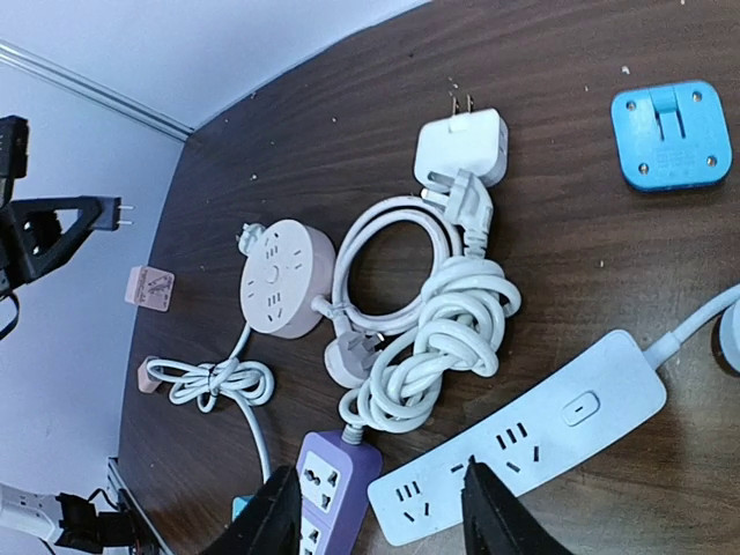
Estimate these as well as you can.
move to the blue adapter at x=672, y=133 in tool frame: right: 15 centimetres / up: 9 centimetres / forward: 11 centimetres
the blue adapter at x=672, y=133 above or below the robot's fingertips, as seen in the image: above
